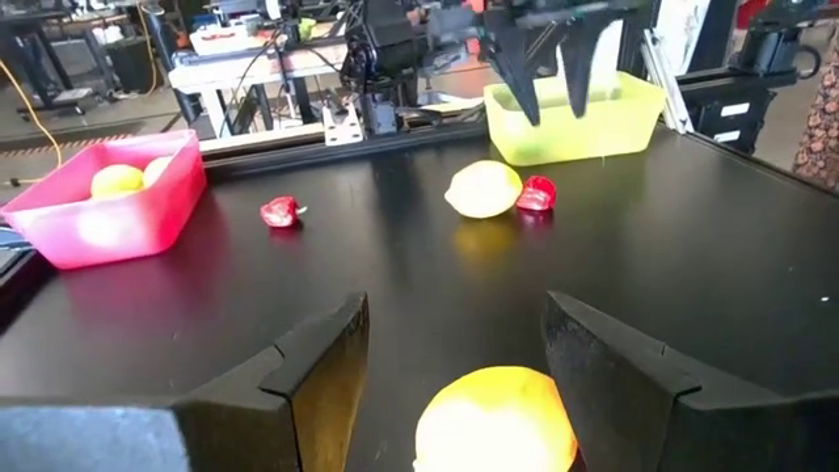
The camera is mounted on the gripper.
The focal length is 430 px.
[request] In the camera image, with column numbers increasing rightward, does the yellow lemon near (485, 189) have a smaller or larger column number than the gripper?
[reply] Larger
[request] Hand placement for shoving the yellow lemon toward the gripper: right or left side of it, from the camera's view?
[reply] Right
